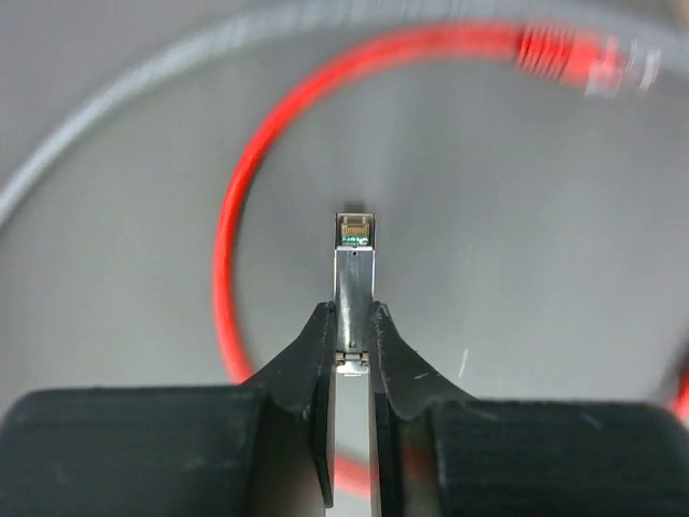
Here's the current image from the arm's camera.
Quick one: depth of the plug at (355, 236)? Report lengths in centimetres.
About 14.2 cm
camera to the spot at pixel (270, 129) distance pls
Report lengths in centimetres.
About 13.7 cm
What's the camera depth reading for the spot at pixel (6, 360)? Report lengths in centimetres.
About 16.2 cm
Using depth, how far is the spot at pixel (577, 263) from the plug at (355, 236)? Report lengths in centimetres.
About 8.8 cm
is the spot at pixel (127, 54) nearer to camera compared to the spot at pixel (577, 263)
Yes
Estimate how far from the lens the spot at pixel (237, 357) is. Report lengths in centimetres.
About 16.4 cm
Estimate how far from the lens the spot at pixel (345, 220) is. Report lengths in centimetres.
About 14.2 cm
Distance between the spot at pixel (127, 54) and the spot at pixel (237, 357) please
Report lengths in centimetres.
About 11.1 cm
